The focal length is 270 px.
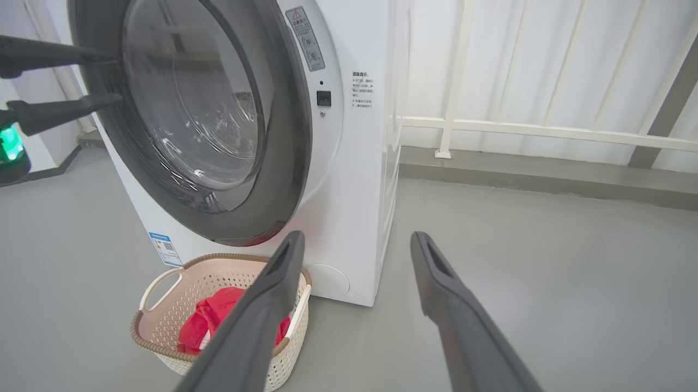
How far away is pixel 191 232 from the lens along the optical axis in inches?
25.66

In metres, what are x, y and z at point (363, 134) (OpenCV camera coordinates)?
(0.025, -0.130, 0.417)

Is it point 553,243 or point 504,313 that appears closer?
point 504,313

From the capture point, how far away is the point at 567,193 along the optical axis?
1133 millimetres

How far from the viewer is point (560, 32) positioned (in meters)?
1.05

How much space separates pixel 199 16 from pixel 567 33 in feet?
4.50

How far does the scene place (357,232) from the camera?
1.709 ft

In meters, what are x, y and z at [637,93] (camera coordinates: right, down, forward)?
(1.256, -0.537, 1.088)

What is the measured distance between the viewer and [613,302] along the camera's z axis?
66.1 centimetres

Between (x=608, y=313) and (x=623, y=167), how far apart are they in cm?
101.7

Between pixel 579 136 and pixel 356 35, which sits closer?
pixel 356 35

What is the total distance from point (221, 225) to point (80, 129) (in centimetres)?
215.8

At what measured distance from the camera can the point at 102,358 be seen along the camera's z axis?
0.56 m

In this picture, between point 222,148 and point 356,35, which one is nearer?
point 356,35

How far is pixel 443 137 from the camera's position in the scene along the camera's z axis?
128.4 centimetres

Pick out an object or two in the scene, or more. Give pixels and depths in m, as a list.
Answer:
- big white front-loading washing machine (354, 218): 0.505 m

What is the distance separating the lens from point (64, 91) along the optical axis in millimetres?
1673

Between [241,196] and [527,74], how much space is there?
1.33 metres
